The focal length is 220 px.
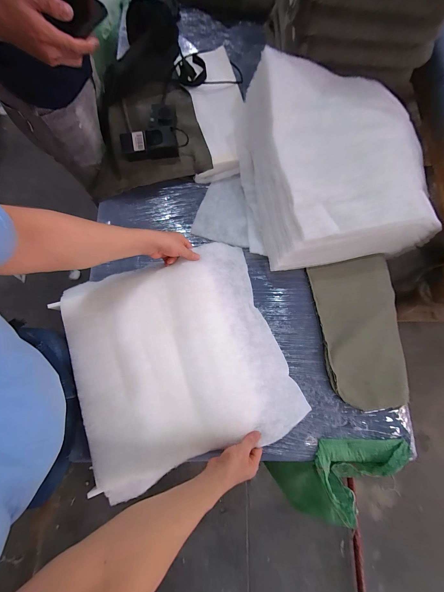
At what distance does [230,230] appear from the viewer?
2.243 ft

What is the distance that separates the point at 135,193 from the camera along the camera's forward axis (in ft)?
2.326

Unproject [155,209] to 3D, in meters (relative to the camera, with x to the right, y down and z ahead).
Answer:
(-0.217, -0.274, 0.709)

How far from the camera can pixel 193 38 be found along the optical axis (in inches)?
34.66

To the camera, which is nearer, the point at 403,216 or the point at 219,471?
the point at 219,471

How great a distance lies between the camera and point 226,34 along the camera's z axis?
0.892 m

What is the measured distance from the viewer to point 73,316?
53.5 centimetres

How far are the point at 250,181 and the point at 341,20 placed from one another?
418 millimetres

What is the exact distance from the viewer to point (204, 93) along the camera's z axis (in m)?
0.733

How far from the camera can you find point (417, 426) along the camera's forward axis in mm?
1277

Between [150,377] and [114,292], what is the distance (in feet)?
0.773

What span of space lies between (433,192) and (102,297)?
107.9 cm

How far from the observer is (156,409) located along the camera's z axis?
1.633 ft

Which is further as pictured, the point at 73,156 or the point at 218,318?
the point at 73,156

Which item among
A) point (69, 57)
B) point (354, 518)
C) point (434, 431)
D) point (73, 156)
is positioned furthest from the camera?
point (434, 431)

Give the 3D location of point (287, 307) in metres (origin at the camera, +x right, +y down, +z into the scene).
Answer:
(0.187, 0.034, 0.649)

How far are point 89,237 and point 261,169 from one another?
49.6cm

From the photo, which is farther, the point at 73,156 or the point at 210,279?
the point at 73,156

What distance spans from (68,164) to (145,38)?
0.446 metres

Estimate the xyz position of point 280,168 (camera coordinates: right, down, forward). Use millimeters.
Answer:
(146, -321, 573)

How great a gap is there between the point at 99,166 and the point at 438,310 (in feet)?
5.700

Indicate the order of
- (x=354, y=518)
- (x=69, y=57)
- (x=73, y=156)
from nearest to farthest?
(x=69, y=57)
(x=354, y=518)
(x=73, y=156)

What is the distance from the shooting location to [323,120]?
610 mm
